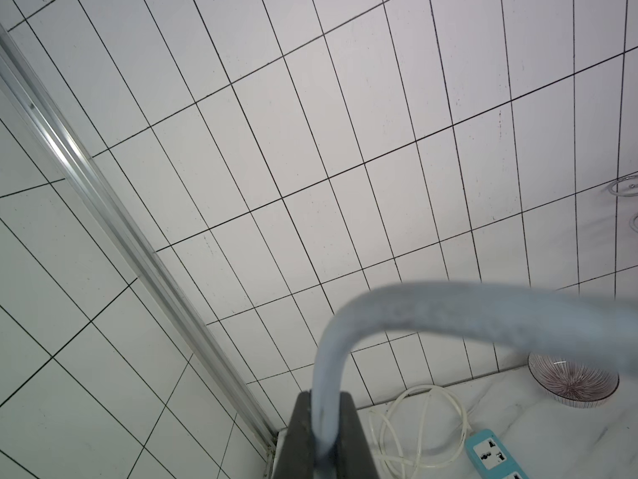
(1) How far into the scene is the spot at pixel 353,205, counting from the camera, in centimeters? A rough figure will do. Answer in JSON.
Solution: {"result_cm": 44}
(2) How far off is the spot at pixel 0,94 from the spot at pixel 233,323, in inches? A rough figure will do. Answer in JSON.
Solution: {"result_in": 17}
